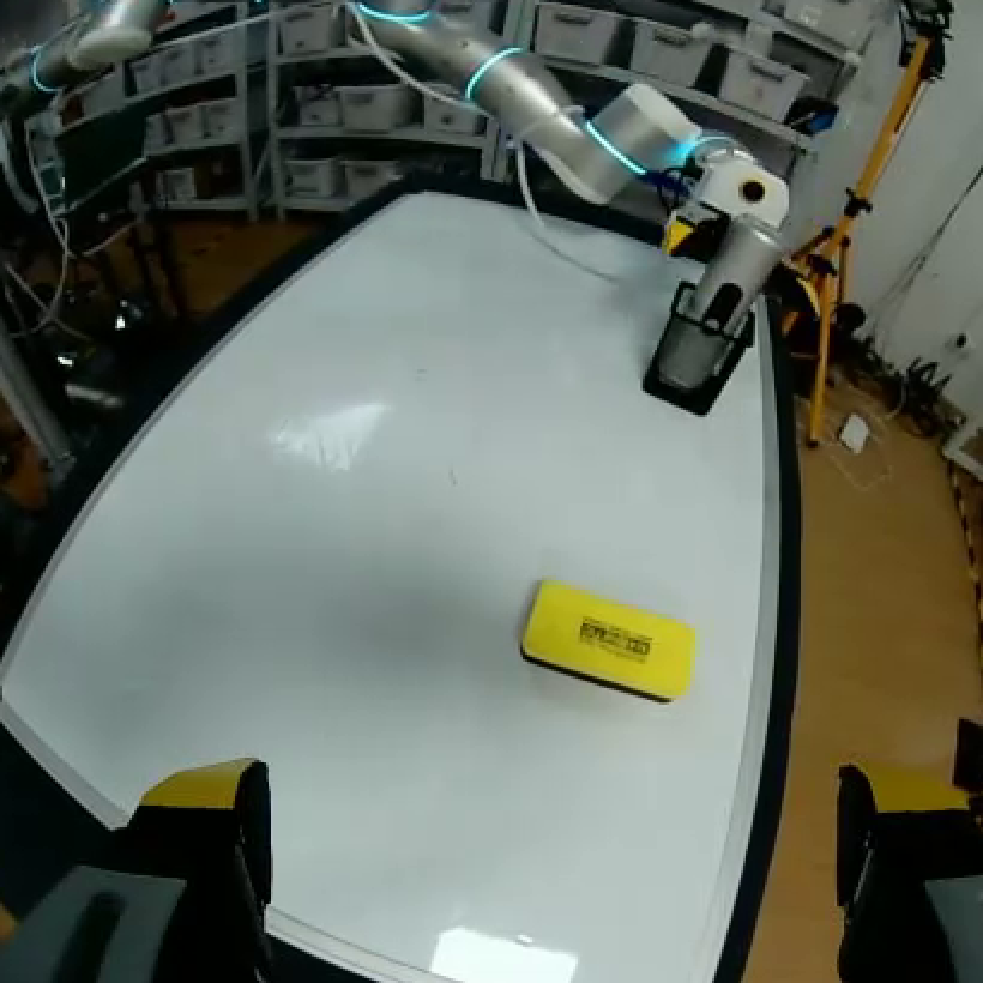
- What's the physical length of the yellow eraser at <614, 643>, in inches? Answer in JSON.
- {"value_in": 4.2}
